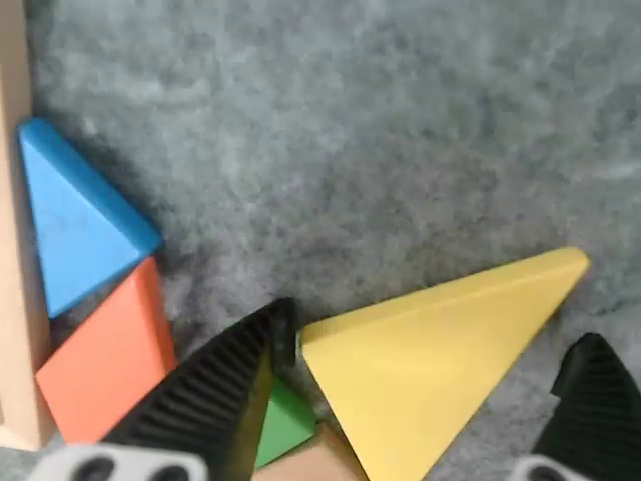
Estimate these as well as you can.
(1) Does the spot at pixel [54, 289] appear closer to the camera than the spot at pixel [12, 68] in this picture? (Y/N)
Solution: N
(2) Is the spot at pixel [508, 462] at a shallower depth than the spot at pixel [396, 198]? (Y/N)
Solution: N
(3) What's the range from the camera to the spot at pixel [80, 151]? Answer in inches. Roughly is fine. Just the number.
Solution: 4
(4) If you stretched a string from the spot at pixel [396, 198] straight to the spot at pixel [373, 385], how long would it be? Answer in inches. Roughly is fine. Just the number.
Solution: 2
(5) Tell me how far into the scene the spot at pixel [549, 192] sits, measured from the camera. Answer in inches. Roughly is fine. Just the number.
Solution: 4
(6) is the spot at pixel [373, 385] further away than 8 in from cam
(Y/N)
Solution: N
